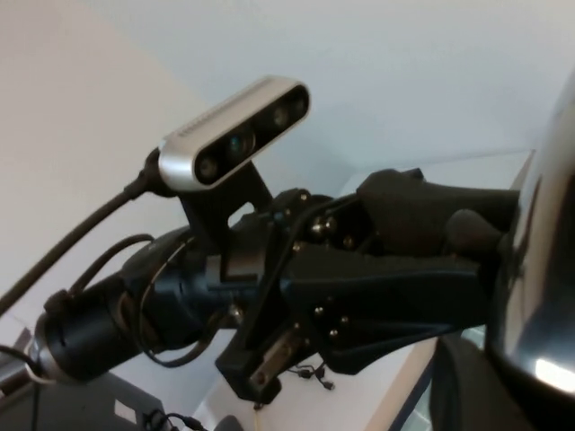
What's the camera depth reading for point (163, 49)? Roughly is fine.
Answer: About 114 centimeters from the camera.
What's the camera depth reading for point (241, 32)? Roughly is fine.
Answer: About 94 centimeters from the camera.
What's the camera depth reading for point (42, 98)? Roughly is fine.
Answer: About 104 centimeters from the camera.
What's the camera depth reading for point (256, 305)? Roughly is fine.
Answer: About 22 centimeters from the camera.
